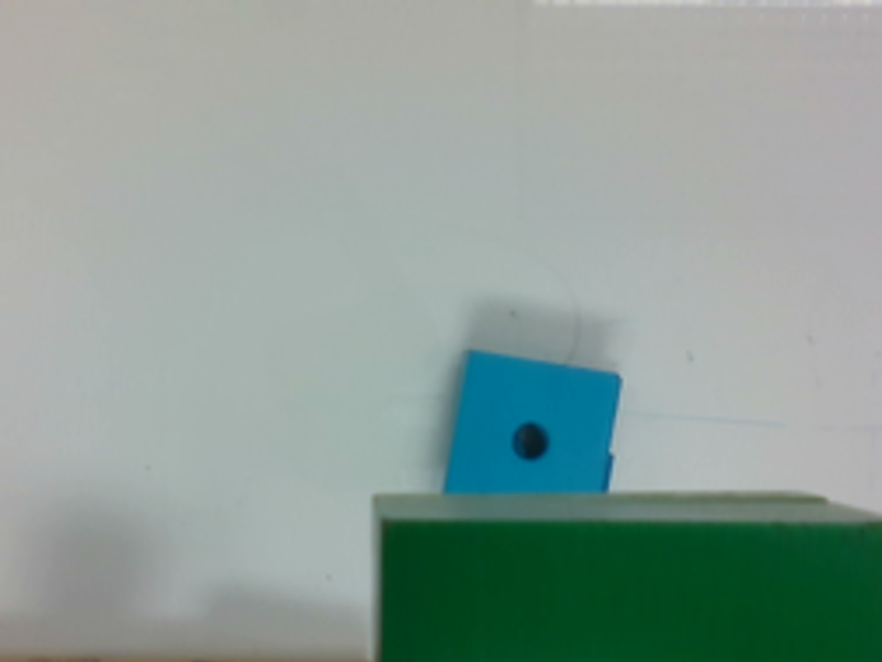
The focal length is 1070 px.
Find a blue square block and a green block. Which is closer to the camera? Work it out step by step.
Blue square block: pixel (533, 429), depth ≈ 47.4 cm
Green block: pixel (736, 618), depth ≈ 10.6 cm
Depths: 10.6 < 47.4
Closer to the camera: green block
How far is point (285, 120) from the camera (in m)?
0.485
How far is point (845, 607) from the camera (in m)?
0.106
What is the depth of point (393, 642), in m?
0.106
